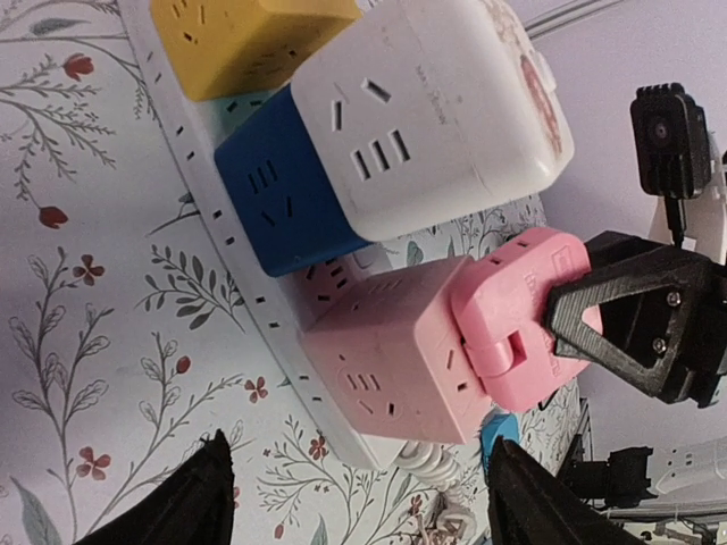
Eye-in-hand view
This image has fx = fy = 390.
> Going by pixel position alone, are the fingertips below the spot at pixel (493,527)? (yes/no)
No.
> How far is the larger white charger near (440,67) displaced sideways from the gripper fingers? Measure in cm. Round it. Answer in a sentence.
The left/right displacement of the larger white charger near (440,67) relative to the tool tip is 2 cm to the right.
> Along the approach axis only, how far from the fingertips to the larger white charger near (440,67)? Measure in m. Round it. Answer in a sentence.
For the fingertips to be even with the larger white charger near (440,67), the arm must advance 0.03 m.
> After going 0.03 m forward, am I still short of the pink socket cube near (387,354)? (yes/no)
yes
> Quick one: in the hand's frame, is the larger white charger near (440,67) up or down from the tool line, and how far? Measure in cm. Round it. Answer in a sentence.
The up/down offset of the larger white charger near (440,67) from the tool axis, in the tool frame, is 9 cm up.
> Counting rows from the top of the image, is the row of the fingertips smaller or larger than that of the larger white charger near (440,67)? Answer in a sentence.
The row number is larger for the fingertips.
